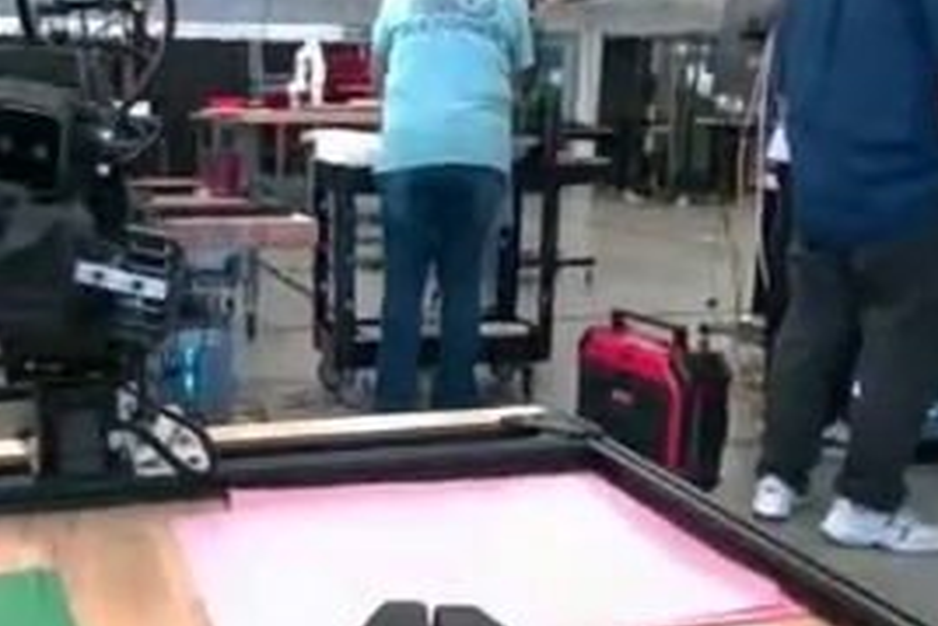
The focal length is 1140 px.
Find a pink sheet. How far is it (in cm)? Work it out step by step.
Location: (537, 547)
Edge pixels: (200, 591), (687, 537)
Size in the image = sqrt((687 - 200)**2 + (591 - 537)**2) = 490 px
Real size ~ 30.1 cm
Distance = focal length * real size / size in the image = 1140 * 30.1 / 490 = 70.0 cm
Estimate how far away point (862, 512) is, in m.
2.441
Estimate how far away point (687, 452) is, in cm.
278.4
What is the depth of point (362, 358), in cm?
360.6
